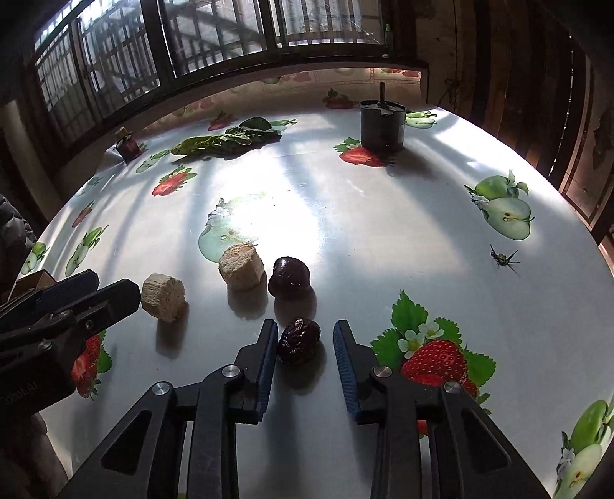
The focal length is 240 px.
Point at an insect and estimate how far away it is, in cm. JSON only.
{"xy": [503, 259], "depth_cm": 13.8}
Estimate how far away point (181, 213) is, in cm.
22.5
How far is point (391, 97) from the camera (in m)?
0.40
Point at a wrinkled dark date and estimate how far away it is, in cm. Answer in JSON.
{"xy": [298, 340], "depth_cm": 11.6}
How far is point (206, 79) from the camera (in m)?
0.83
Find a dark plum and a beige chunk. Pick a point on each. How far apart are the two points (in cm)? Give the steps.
Dark plum: at (289, 277), depth ≈ 13.5 cm
Beige chunk: at (242, 266), depth ≈ 14.0 cm
Difference across the image ≈ 3.0 cm
Depth difference = 14.0 − 13.5 = 0.5 cm
Straight-line distance = √(difference across the image² + depth difference²) = √(3.0² + 0.5²) = 3.0 cm
